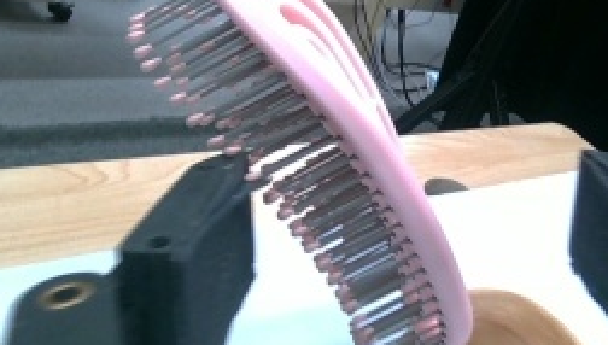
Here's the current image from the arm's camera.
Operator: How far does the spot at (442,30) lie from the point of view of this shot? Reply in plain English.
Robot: Measured from the camera, the spot at (442,30) is 200.8 cm away.
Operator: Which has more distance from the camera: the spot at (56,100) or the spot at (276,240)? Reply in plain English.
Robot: Comparing the spot at (56,100) and the spot at (276,240), the more distant object is the spot at (56,100).
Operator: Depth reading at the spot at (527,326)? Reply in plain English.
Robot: The distance from the camera to the spot at (527,326) is 21.1 cm.
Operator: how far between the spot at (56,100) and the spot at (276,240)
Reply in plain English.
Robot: Taking depth into account, the spot at (56,100) and the spot at (276,240) are 125.3 cm apart.
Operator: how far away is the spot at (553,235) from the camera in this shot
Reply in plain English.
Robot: From where the picture was taken, the spot at (553,235) is about 38.2 cm away.
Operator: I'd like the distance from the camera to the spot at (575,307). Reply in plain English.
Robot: From where the picture was taken, the spot at (575,307) is about 32.5 cm away.
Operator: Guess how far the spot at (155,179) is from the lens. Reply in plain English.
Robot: Seen from the camera, the spot at (155,179) lies at a depth of 35.9 cm.
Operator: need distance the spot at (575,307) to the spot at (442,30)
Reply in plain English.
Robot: As the crow flies, the spot at (575,307) to the spot at (442,30) is 184.3 cm.
